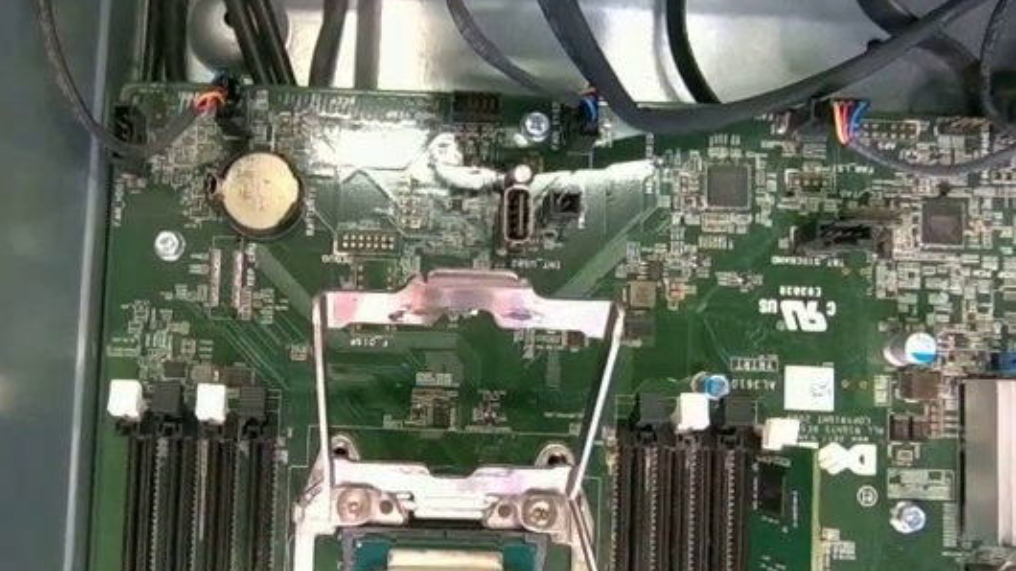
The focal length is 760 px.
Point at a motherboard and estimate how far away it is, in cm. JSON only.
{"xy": [384, 345], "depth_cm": 19.8}
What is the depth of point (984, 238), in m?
0.201
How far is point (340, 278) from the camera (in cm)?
19.9
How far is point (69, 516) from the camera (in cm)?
18.7
